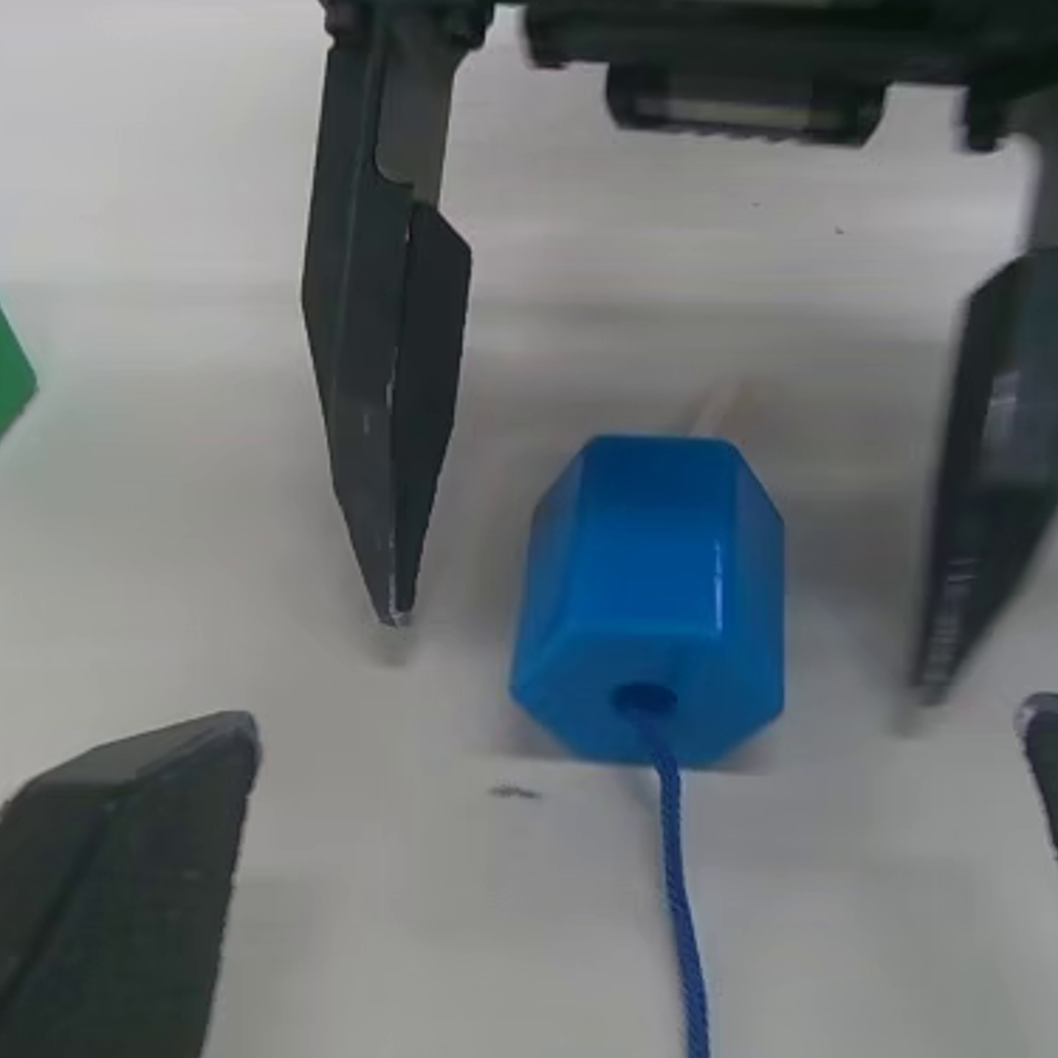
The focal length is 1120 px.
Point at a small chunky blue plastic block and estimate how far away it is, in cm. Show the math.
Location: (658, 540)
Edge pixels: (525, 595), (782, 603)
Size in pixels = √((782 − 525)² + (603 − 595)²) = 257 px
True size ≈ 3.0 cm
Depth = focal length × true size ÷ size in pixels = 1120 × 3.0 ÷ 257 = 13.1 cm
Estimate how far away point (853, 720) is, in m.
0.14
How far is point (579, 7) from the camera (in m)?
0.12
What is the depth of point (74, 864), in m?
0.07
